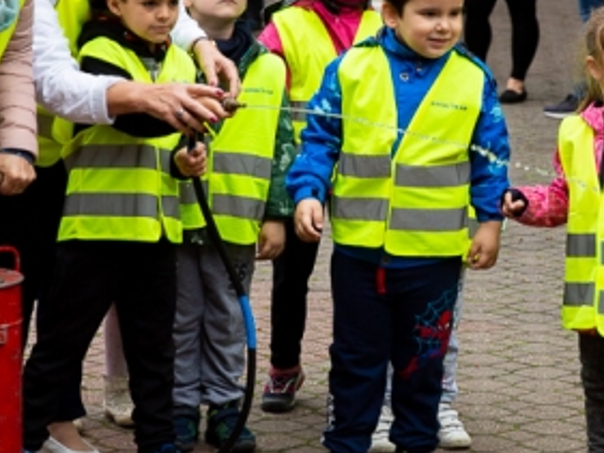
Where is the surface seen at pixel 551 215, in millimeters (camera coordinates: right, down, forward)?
(679, -29, 5083)

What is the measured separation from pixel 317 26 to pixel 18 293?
4.79 ft

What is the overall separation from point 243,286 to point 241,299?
329 mm

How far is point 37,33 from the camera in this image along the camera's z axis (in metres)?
4.95

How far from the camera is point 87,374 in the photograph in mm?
6531

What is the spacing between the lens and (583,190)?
5017mm

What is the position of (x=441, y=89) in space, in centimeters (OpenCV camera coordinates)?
(39, -38, 516)

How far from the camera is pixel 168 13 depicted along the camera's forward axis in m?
5.12

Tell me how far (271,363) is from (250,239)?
0.68 metres

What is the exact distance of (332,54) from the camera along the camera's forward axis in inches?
224

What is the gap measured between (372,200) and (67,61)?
91 centimetres

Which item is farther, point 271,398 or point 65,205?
point 271,398

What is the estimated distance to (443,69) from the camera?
17.0 feet

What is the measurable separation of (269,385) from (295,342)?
19cm

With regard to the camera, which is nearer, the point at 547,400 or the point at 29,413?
the point at 29,413

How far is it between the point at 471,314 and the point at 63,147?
2522 millimetres

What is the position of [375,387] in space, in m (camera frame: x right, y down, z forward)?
(0.20, 0.45, 5.26)

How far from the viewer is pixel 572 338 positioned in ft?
22.6

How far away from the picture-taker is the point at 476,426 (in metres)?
5.93

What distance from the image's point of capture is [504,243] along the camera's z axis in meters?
8.47
